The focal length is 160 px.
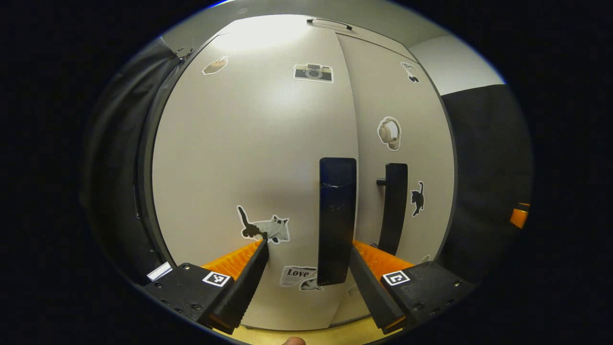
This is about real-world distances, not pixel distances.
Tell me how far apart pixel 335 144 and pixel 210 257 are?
222 millimetres

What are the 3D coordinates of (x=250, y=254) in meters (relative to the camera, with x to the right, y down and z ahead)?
(-0.049, 0.080, 0.112)

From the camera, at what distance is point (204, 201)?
0.146 meters

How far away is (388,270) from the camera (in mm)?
72

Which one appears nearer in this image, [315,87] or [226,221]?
[226,221]

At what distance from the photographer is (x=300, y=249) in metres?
0.151

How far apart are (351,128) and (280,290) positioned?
0.824ft

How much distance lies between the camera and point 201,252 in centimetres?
14.1

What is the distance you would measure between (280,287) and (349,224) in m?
0.141

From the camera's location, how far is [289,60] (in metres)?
0.167

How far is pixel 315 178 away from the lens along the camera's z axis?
158mm

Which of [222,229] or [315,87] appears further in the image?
[315,87]

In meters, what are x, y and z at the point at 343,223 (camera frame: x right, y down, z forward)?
(0.030, 0.044, 0.115)

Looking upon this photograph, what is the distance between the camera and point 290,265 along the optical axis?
0.488 feet

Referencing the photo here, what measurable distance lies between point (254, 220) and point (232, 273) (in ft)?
0.258

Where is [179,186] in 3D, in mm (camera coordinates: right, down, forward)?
(-157, 15, 143)

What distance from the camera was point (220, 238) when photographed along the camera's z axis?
14.5cm

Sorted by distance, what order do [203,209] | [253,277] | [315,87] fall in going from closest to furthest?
1. [253,277]
2. [203,209]
3. [315,87]

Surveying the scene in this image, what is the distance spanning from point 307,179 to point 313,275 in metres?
0.133

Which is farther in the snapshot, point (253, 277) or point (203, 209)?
point (203, 209)

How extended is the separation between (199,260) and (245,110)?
232 millimetres

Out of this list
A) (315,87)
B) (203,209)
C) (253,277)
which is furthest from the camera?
(315,87)

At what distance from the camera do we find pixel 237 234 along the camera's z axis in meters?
0.147
